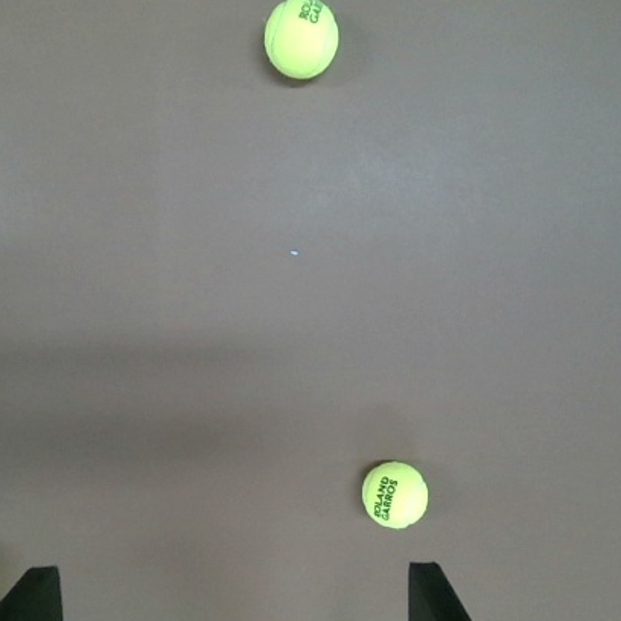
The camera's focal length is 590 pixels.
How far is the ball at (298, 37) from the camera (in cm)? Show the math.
Actual size ≈ 6.6 cm
Opposite edges: (265, 37), (338, 37)
Size in the image = 338 - 265 = 73 px
Distance = focal length * actual size / size in the image = 590 * 6.6 / 73 = 53.3 cm
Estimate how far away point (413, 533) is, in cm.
67.1
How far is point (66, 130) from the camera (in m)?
0.594
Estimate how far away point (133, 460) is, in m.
0.660
